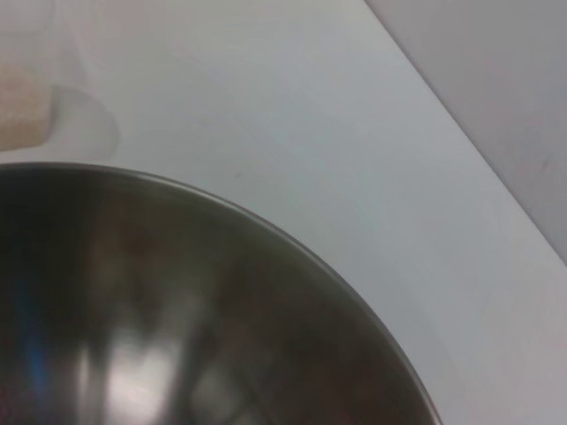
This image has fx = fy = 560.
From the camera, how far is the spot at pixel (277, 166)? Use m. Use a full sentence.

The estimated depth of the spot at pixel (277, 166) from the camera is 0.339 metres.

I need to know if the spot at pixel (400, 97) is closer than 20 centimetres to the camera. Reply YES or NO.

NO

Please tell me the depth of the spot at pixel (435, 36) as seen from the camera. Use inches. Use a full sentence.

The camera is separated from the spot at pixel (435, 36) by 16.7 inches.

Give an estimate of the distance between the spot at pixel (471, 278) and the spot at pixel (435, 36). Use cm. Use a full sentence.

The real-world distance between the spot at pixel (471, 278) and the spot at pixel (435, 36) is approximately 19.4 centimetres.

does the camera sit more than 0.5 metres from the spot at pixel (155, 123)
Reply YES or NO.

NO

